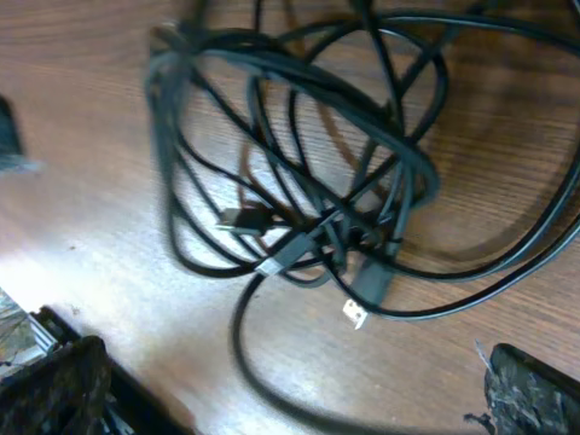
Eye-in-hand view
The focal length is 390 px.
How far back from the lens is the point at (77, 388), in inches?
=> Roughly 3.2 inches.
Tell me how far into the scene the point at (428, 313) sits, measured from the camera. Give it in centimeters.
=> Roughly 15.6 centimeters from the viewpoint.
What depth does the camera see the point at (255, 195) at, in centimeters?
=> Depth: 20.5 centimeters.
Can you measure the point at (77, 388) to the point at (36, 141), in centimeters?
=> About 36.7 centimeters apart.
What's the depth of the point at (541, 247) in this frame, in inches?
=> It's 5.0 inches away.
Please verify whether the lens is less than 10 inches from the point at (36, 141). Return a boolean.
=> False
